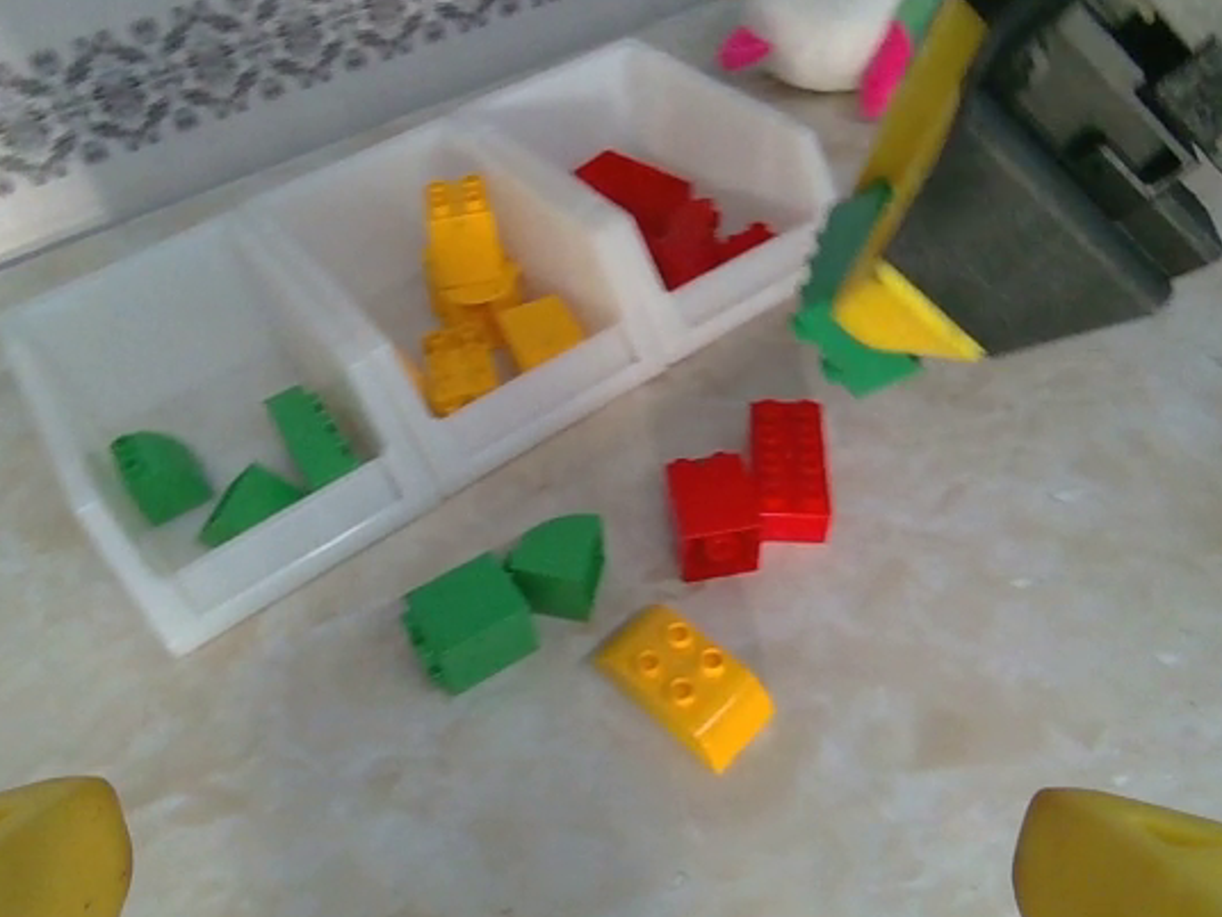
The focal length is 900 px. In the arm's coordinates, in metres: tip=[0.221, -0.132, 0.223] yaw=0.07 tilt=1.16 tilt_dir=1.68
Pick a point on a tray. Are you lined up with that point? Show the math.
Tray: at (190, 617)
Going straight down, the gripper lands: below the picture
Offset right in the picture ≈ -0.157 m
Offset up in the picture ≈ 0.148 m
Picture right, in the arm's axes = (cos(yaw), sin(yaw)) = (cos(0.07), sin(0.07)) = (0.998, 0.070)
Picture up, in the arm's axes = (-sin(yaw), cos(yaw)) = (-0.070, 0.998)
Move = offset right · picture right + offset up · picture up = -0.157 · (0.998, 0.070) + 0.148 · (-0.070, 0.998) = (-0.167, 0.137) m
New position = tip + move = (0.221, -0.132) + (-0.167, 0.137) = (0.054, 0.005) m
Length of the move = √((-0.167)² + 0.137²) = 0.216 m
Lined up (within 0.02 m)? 0.216 ≥ 0.02, so no
